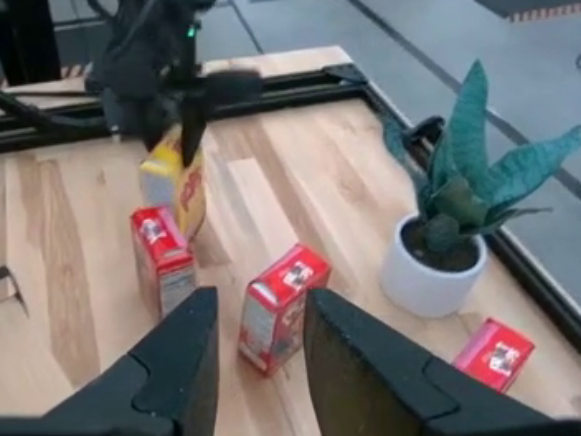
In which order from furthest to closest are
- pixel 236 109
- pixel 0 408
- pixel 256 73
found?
pixel 236 109 > pixel 256 73 > pixel 0 408

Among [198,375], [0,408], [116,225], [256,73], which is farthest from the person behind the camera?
[116,225]

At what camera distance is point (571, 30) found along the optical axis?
10.711 ft

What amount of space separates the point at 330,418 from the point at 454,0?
147.14 inches

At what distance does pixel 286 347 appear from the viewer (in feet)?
1.723

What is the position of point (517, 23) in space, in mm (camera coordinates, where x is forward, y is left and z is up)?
(3266, -1282, 1113)

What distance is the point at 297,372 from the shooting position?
1.807 feet

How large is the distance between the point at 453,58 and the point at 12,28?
7.908 ft

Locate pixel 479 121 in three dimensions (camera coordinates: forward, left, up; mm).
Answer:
(580, -190, 99)

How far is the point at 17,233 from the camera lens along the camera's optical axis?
24.75 inches

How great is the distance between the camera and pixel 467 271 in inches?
22.95

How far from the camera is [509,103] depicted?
2.662m

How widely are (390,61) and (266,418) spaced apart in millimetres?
2579

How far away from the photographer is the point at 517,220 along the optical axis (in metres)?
2.095

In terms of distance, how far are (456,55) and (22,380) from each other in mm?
2959

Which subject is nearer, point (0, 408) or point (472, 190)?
point (0, 408)

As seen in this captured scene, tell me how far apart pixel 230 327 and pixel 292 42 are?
2566 mm

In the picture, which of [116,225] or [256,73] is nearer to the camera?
[256,73]

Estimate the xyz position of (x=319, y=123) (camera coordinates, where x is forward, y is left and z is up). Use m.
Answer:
(0.865, -0.042, 0.150)

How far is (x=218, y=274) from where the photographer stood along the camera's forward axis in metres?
0.627

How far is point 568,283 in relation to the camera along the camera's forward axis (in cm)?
190.0

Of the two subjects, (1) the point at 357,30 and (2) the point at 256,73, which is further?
(1) the point at 357,30

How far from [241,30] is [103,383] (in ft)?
10.127
